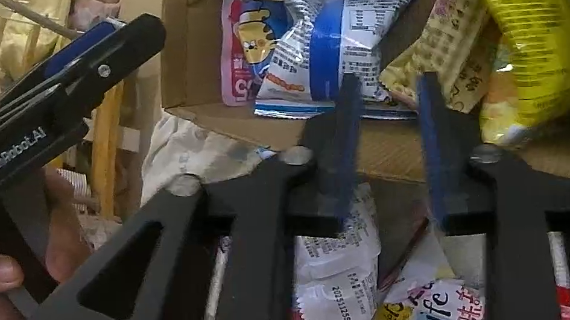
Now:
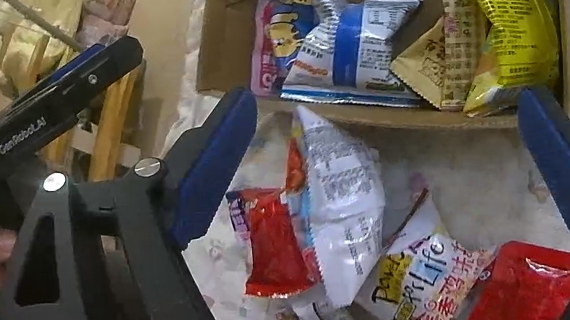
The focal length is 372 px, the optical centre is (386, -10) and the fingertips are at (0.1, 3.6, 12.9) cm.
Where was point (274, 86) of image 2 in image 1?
[250, 94]
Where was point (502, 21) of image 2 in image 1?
[524, 42]
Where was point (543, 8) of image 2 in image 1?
out of view
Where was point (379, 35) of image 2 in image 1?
[364, 44]
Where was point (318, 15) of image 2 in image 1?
[290, 15]
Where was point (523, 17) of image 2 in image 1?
[549, 30]
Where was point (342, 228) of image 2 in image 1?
[330, 286]
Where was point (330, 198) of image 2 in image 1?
[313, 255]
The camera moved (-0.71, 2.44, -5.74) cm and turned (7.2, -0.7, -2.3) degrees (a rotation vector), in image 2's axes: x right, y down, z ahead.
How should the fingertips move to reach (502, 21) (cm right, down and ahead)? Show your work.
Match in image 1: (524, 42)
Lens distortion: small
Without the rotation = (524, 42) rotated by (-7.2, 0.7, 2.3) degrees = (530, 97)
Shift in y = 97 - 21 = 76 px
Pixels from centre = 97 - (-10) = 107 px
Depth = (focal length · move down - pixels from centre · move ahead) / shift = (372 · 2.44 - 107 · (-5.74)) / 76 = (907.68 - (-614.18)) / 76 = 1521.86 / 76 = 20.0 cm
Right of the camera ≈ 6.5 cm
Down from the camera ≈ 1.8 cm
From the fingertips = (right, down, depth) - fingertips = (6.5, 1.8, 20.0) - (0.1, 3.6, 12.9) = (6.4, -1.8, 7.1) cm
Between the fingers? no
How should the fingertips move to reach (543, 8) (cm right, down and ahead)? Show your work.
Match in image 1: out of view, so can't triangulate
Depth by eye ≈ 21.6 cm
Right of the camera ≈ 9.8 cm
Down from the camera ≈ 1.1 cm
From the fingertips = (right, down, depth) - fingertips = (9.8, 1.1, 21.6) - (0.1, 3.6, 12.9) = (9.7, -2.5, 8.7) cm
Between the fingers? no
